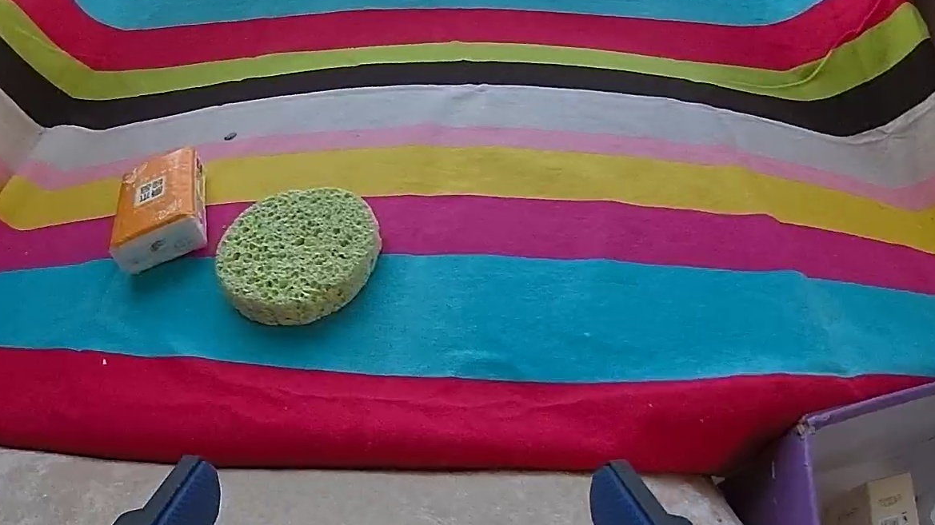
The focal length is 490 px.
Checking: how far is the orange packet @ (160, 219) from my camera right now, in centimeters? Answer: ~22.9 cm.
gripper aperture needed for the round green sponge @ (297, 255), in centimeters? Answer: ~7.7 cm.
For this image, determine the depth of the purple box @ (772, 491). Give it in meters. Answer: ~0.161 m.
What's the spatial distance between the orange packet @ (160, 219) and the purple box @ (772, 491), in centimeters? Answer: ~32.1 cm.
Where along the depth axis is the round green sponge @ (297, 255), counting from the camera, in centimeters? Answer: ~21.9 cm.
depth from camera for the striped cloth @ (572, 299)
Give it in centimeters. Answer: ~20.7 cm.
